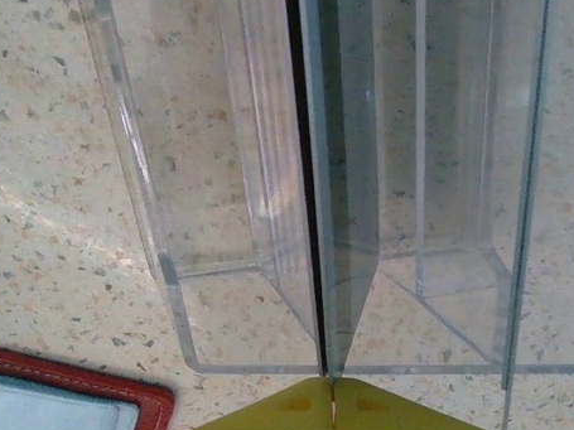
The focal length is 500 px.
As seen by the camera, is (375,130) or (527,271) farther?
(527,271)

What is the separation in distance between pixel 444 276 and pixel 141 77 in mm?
107

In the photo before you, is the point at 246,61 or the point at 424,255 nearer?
the point at 246,61

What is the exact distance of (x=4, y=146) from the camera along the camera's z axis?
0.136 meters

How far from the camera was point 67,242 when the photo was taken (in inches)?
5.85

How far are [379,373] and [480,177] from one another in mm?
79

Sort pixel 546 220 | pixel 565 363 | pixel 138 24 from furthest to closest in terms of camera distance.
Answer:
pixel 565 363 > pixel 546 220 > pixel 138 24

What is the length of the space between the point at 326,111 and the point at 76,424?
0.425ft

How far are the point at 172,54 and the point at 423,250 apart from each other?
0.298ft

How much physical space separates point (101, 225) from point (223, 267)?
3.7cm

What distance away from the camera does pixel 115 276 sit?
15.4 centimetres

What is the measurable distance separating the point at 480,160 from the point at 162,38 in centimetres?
9.2

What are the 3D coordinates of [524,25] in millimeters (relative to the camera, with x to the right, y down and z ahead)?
(62, -49, 124)

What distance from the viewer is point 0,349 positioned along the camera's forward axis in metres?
0.163

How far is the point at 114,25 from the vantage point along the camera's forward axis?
0.406ft

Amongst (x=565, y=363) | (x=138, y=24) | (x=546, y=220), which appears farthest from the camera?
(x=565, y=363)

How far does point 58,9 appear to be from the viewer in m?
0.122

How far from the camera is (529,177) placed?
14.1 centimetres

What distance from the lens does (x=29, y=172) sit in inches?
5.48

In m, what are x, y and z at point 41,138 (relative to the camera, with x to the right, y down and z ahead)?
(-0.065, -0.020, 0.135)

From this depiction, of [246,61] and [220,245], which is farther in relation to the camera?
[220,245]

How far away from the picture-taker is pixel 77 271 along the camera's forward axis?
0.152 meters

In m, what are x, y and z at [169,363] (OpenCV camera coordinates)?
(-0.039, 0.050, 0.168)
